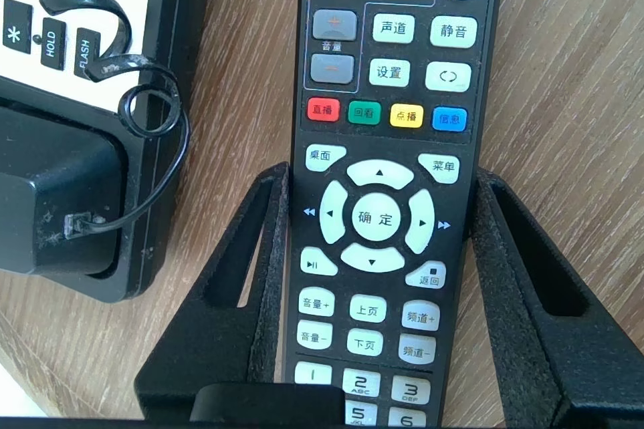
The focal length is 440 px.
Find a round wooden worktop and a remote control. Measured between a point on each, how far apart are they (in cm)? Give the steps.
Round wooden worktop: pixel (598, 115), depth ≈ 12.8 cm
Remote control: pixel (384, 148), depth ≈ 11.6 cm
Gap in the image plane ≈ 6.6 cm
Depth gap = 12.8 − 11.6 = 1.2 cm
Distance = √(gap in the image plane² + depth gap²) = √(6.6² + 1.2²) = 6.7 cm
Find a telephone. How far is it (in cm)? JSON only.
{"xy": [16, 21], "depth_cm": 14.0}
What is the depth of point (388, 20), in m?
0.109
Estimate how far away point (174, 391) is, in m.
0.065
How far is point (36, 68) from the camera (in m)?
0.143
